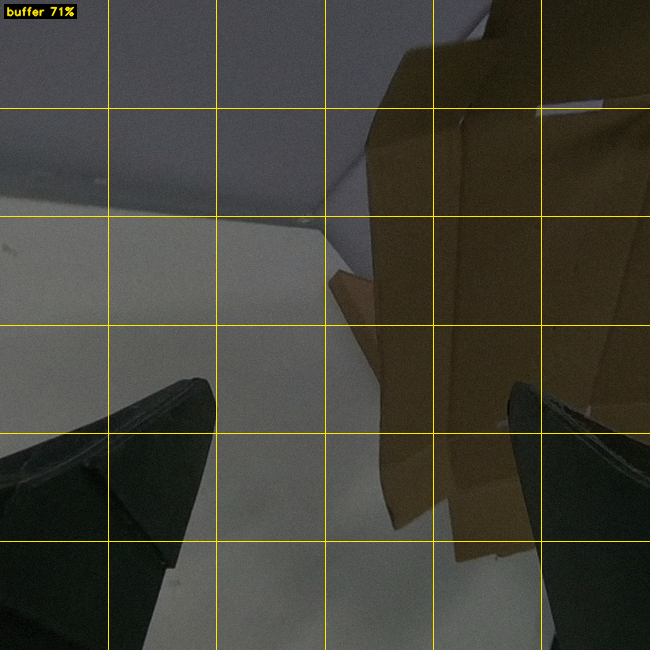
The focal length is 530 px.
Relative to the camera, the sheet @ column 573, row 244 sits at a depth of 24.2 centimetres.
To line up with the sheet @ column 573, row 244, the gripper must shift right.
